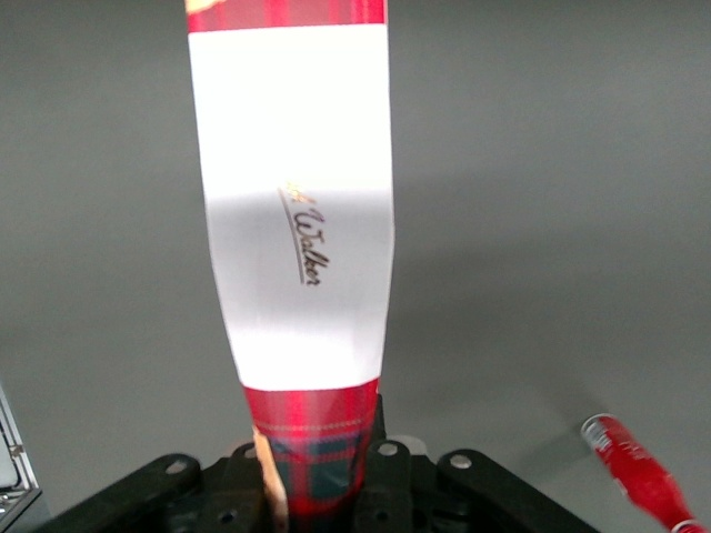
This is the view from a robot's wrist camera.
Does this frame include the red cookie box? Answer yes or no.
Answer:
yes
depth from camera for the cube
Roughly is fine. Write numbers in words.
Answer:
not visible
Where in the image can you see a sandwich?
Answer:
not in view
